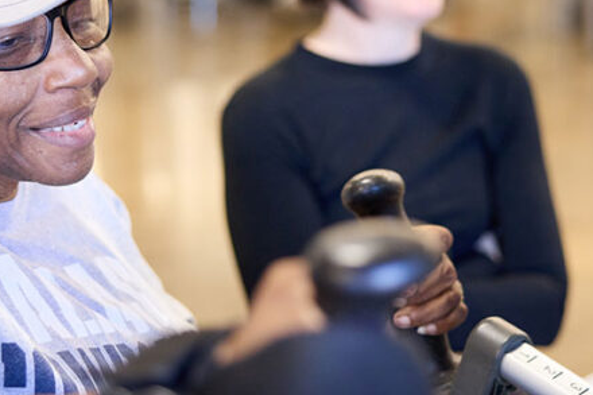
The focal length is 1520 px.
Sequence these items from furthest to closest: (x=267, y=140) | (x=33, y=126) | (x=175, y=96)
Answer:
(x=175, y=96), (x=267, y=140), (x=33, y=126)

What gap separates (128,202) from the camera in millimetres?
5060

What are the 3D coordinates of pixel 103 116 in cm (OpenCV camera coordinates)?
(-81, -34, 639)

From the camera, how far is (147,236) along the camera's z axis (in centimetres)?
471

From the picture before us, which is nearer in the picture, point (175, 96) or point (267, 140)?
point (267, 140)

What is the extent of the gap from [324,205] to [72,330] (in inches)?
32.0

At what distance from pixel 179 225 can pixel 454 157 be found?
2.70 meters

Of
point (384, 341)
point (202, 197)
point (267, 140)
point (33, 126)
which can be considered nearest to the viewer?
point (384, 341)

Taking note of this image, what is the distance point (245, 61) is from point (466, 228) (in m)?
5.48

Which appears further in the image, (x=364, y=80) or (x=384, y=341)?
(x=364, y=80)

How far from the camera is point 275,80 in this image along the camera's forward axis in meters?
2.16

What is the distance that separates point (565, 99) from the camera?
6497mm

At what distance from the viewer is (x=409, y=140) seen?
2.16 m

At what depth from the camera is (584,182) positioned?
5196 mm

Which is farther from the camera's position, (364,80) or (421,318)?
(364,80)

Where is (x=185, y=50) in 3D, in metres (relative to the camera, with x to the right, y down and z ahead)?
(-0.58, -0.77, 7.96)

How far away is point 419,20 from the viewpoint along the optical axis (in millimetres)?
2212

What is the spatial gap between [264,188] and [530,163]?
395 millimetres

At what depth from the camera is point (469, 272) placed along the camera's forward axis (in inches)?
85.1

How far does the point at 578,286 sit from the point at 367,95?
7.06 ft

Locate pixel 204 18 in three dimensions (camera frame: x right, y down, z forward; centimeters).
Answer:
(-55, -106, 894)

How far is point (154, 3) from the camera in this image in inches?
370

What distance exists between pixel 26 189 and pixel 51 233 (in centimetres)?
6
